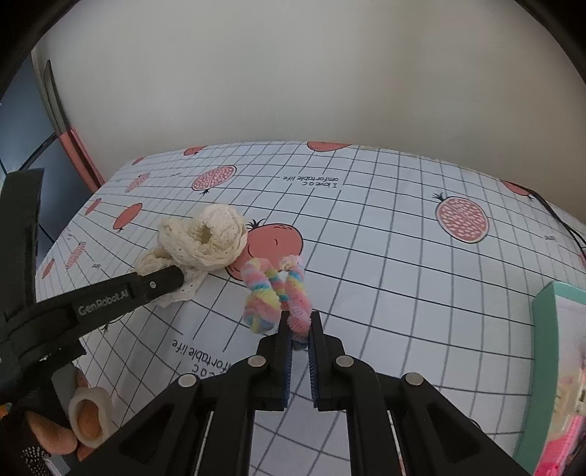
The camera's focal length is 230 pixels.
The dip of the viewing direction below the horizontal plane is 46°.
